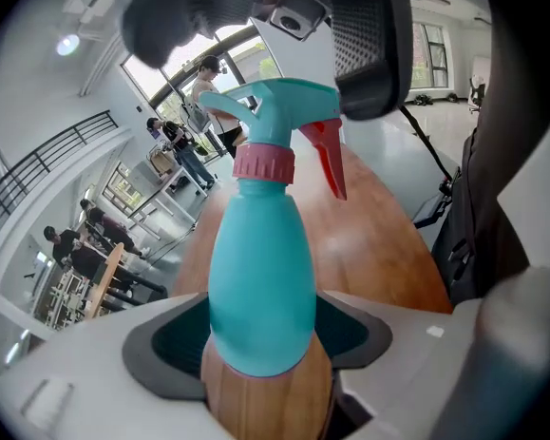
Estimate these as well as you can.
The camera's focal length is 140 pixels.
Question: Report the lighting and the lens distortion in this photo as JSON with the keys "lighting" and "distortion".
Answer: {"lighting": "bright, with daylight from windows", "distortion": "strong fisheye"}

Question: From where this photo was taken, how far away is point <283, 334>? (Unit: cm)
Answer: around 8 cm

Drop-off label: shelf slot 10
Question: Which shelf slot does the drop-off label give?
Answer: Slot 10

Question: which is deeper point <185, 293> or point <150, 169>
Answer: point <150, 169>

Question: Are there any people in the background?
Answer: Yes, several.

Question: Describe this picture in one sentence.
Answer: A wide-angle view from a gripper shows a teal spray bottle with a reddish-pink collar and trigger in front of a wooden surface, with several people in a bright room behind it.

Question: how far away is the pink collar at <263, 162> from the camera in this shot
(Unit: cm)
Answer: around 8 cm

